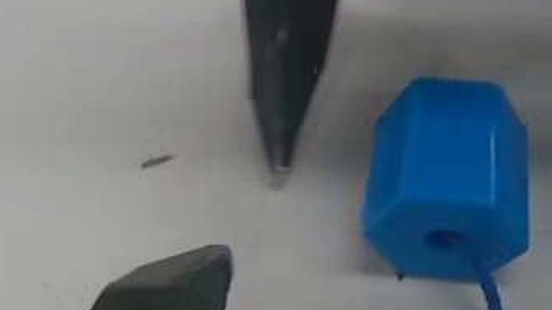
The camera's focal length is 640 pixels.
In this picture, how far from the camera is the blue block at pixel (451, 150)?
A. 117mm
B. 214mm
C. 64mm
A. 117mm

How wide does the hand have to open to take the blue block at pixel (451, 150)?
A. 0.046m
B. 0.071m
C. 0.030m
C. 0.030m

